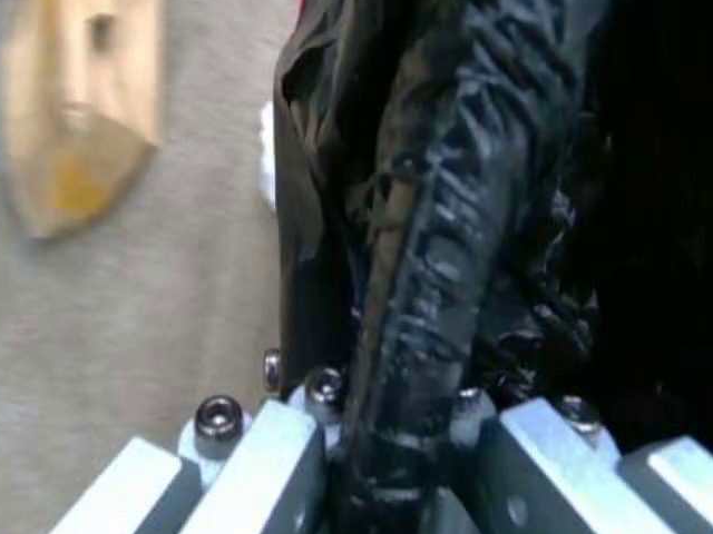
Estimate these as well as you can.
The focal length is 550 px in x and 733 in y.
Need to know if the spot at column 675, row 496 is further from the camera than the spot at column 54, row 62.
no
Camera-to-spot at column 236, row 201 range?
roughly 37.6 centimeters
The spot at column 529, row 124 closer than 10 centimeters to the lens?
yes
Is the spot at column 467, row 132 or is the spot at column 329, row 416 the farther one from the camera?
the spot at column 329, row 416
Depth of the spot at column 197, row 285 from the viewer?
roughly 35.3 centimeters
